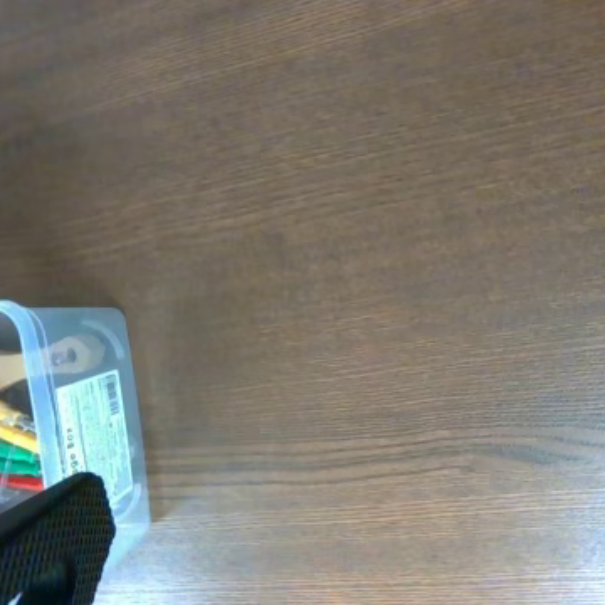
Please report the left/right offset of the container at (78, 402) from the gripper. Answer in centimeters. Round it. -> 17 cm left.
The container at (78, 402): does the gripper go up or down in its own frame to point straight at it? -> Down.
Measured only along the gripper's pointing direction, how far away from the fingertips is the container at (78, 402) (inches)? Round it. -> 7 in.
